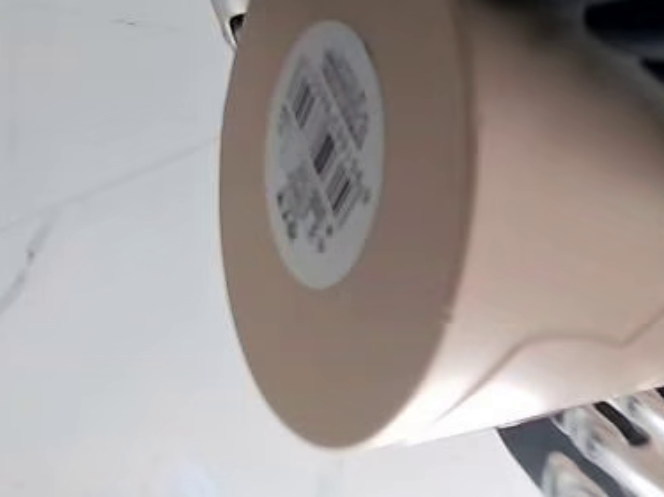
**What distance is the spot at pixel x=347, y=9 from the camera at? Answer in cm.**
I'd say 8 centimeters.

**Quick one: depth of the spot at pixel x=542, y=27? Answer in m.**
The camera is 0.06 meters from the spot at pixel x=542, y=27.

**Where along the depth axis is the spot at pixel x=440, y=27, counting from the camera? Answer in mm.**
It's 64 millimeters away.

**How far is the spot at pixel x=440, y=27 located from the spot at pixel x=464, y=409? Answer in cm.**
Best guess: 5 centimeters.

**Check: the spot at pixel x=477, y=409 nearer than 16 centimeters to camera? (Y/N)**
Y

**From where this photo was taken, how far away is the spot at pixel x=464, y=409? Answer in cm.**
Maybe 8 centimeters.

